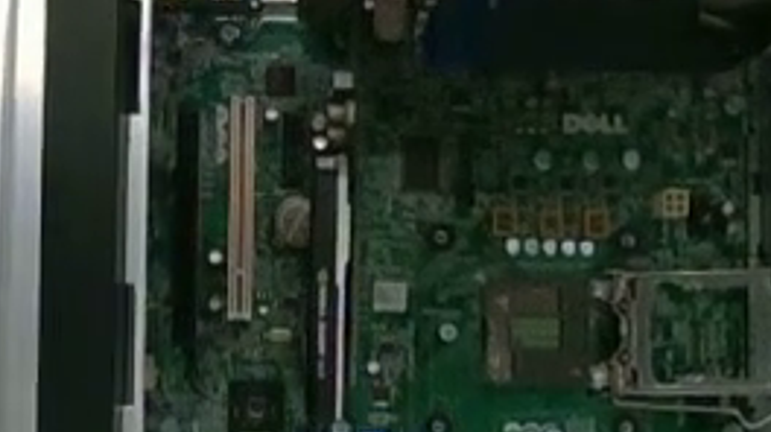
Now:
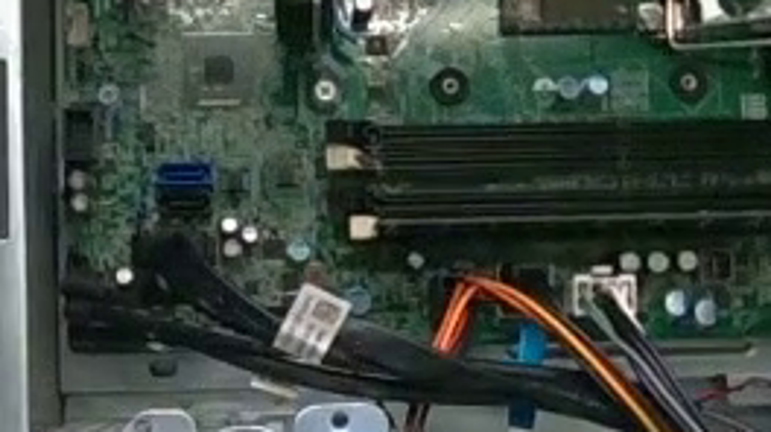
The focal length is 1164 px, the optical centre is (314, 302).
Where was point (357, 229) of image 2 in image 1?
out of view
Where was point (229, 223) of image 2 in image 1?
out of view
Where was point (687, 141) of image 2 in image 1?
out of view
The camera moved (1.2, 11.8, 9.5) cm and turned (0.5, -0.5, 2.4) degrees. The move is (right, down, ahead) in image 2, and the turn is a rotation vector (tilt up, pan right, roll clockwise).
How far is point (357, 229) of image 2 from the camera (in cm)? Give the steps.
In image 1: out of view, so can't triangulate
Depth by eye ≈ 33.4 cm
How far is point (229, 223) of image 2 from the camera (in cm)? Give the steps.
In image 1: out of view, so can't triangulate
Depth by eye ≈ 34.5 cm
